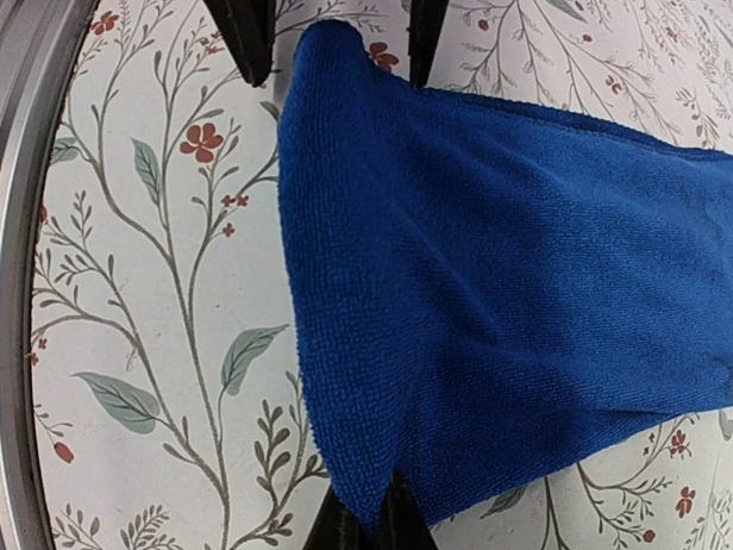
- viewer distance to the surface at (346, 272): 9 centimetres.
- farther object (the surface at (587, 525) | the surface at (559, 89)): The surface at (559, 89).
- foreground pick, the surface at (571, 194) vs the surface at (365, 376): The surface at (365, 376).
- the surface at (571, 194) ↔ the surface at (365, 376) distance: 11 centimetres.
